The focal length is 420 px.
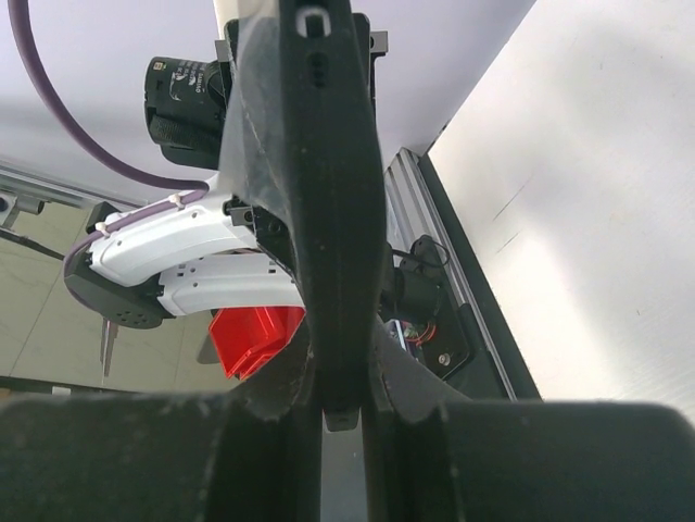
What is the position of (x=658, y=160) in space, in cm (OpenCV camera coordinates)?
(24.4, -8.4, 32.9)

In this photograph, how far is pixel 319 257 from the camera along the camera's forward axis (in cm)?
7.1

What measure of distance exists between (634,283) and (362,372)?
318 mm

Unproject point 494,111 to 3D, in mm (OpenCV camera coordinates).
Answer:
(184, -196, 532)

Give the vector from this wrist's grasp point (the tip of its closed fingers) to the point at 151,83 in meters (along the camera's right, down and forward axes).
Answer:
(-0.116, -0.127, 0.101)

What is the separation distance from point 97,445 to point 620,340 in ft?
1.214

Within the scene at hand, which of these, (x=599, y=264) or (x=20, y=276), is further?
(x=20, y=276)

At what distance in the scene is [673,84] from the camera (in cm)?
33.4

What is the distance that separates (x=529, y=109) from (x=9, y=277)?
297.5 cm

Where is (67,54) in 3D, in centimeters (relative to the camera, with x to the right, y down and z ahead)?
(-38.8, -29.2, 58.0)

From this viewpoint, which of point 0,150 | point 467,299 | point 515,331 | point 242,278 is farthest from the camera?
point 0,150

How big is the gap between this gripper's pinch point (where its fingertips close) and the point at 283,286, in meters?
0.304

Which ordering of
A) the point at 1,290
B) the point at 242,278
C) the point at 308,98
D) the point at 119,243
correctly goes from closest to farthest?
the point at 308,98
the point at 119,243
the point at 242,278
the point at 1,290

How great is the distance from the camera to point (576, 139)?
1.332 ft

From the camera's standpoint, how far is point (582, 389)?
0.338 meters

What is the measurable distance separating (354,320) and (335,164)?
0.029m

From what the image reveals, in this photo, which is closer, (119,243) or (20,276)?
(119,243)

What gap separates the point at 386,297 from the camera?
1.543ft

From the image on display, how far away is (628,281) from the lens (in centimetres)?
32.7

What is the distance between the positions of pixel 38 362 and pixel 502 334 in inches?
102.18

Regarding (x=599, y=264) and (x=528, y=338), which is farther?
(x=528, y=338)

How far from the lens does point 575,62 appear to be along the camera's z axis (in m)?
0.431

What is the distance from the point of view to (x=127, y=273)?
405 mm

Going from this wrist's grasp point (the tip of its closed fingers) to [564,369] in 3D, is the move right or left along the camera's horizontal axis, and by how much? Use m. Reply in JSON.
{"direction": "right", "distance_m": 0.184}

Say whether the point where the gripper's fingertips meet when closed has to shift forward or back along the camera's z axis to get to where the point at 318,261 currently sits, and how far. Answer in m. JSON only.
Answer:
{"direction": "back", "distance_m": 0.078}

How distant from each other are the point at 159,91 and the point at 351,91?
9.06 inches

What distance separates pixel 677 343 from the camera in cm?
28.7
